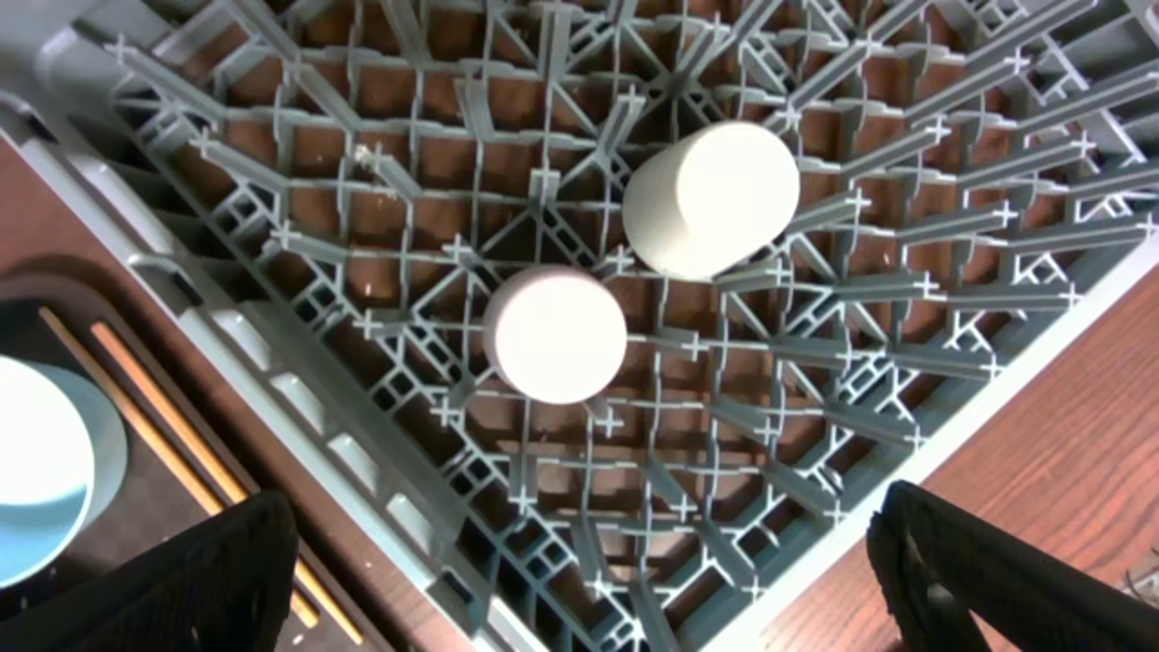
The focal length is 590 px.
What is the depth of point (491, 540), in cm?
34.7
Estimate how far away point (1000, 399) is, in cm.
35.1
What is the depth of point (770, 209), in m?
0.260
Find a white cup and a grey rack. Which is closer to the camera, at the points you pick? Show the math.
White cup: pixel (714, 191), depth ~ 25.8 cm
Grey rack: pixel (319, 172), depth ~ 34.5 cm
Comparison: 25.8 < 34.5
Answer: white cup
